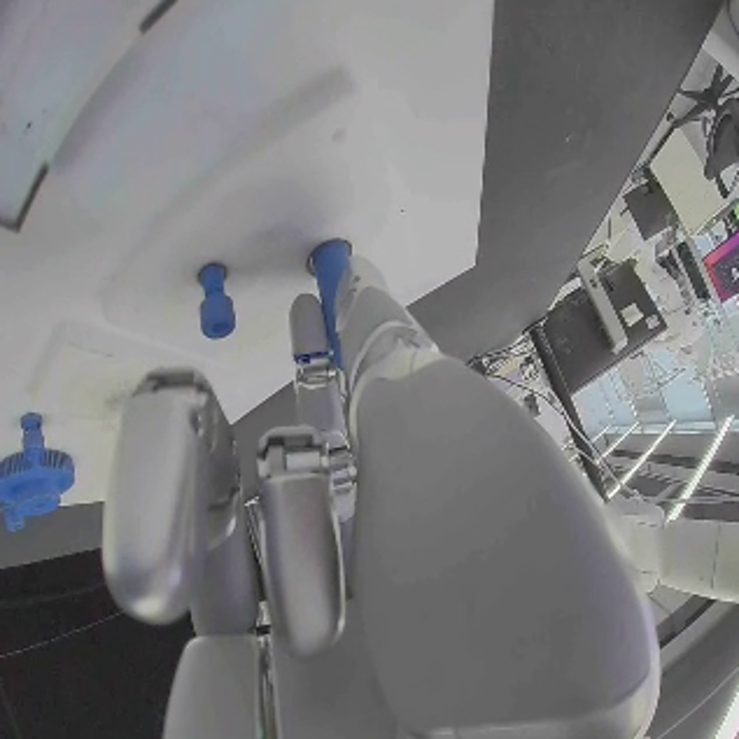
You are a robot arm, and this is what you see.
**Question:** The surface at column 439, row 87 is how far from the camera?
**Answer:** That's 3.8 inches.

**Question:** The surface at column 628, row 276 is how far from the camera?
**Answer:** That's 43.0 inches.

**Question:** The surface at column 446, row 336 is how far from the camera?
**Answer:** That's 14.6 inches.

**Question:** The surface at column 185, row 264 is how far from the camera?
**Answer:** That's 4.3 inches.

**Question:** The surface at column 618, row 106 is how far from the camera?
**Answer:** That's 4.9 inches.

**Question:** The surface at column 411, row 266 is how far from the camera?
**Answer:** That's 7.8 inches.

